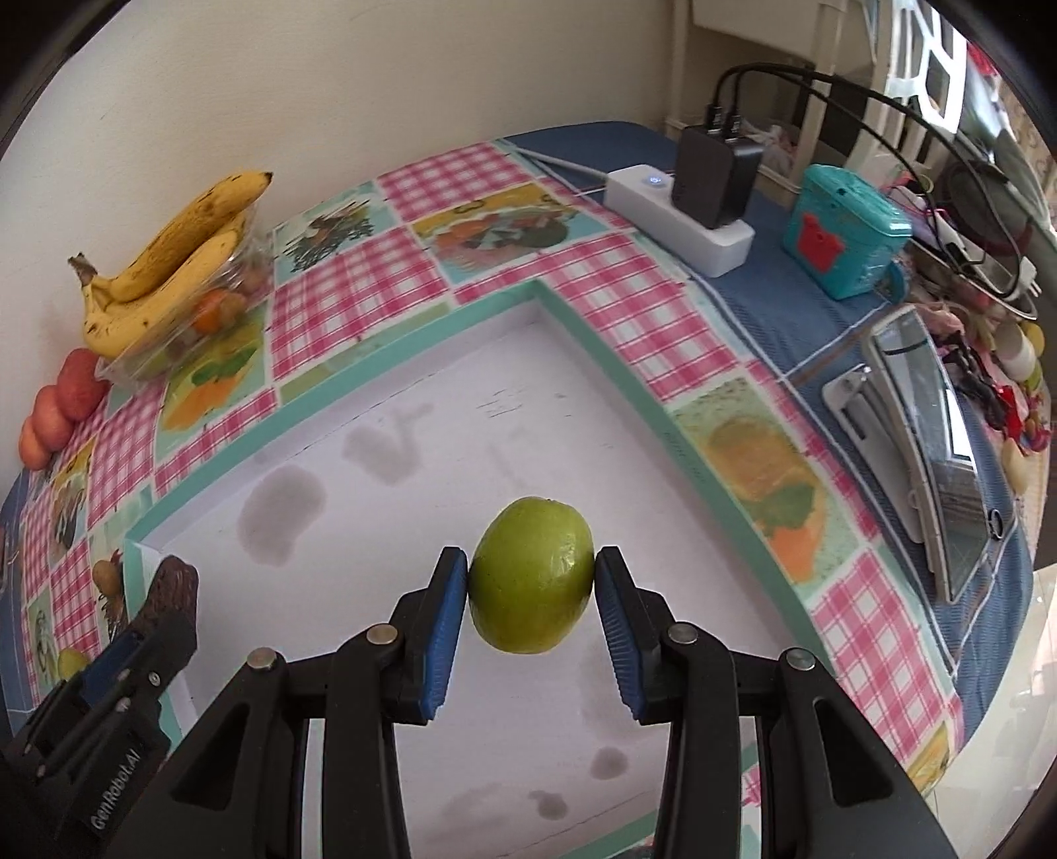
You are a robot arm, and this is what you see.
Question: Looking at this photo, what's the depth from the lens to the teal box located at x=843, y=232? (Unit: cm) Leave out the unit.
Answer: 17.9

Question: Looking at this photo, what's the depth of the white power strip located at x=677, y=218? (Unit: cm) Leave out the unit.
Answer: 22.1

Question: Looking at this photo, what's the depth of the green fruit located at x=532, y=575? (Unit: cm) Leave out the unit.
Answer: 10.4

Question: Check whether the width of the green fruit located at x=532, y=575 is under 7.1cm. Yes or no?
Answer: yes

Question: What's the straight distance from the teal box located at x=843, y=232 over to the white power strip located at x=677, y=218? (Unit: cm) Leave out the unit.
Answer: 12.2

